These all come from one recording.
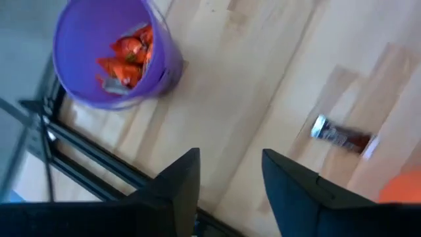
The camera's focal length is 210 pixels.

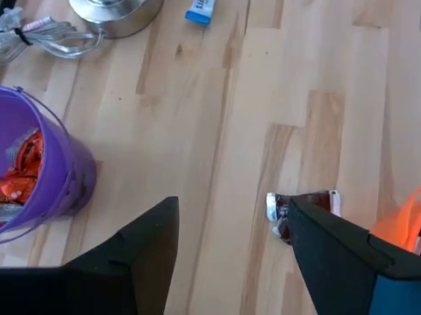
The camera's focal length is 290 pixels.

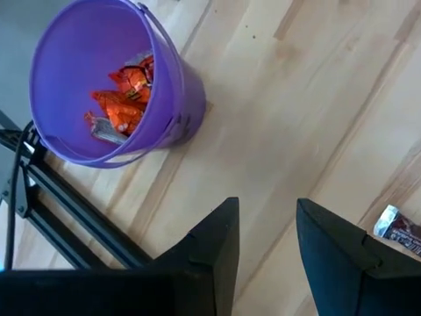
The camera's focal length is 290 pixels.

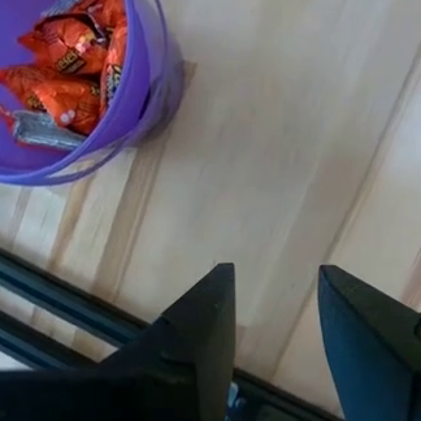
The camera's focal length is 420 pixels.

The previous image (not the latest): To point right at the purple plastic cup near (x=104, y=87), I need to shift 16.7 cm to the left and 2.4 cm up.
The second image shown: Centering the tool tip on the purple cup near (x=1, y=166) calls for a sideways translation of 25.8 cm to the left.
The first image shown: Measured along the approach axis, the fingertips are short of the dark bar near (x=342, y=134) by 16.1 cm.
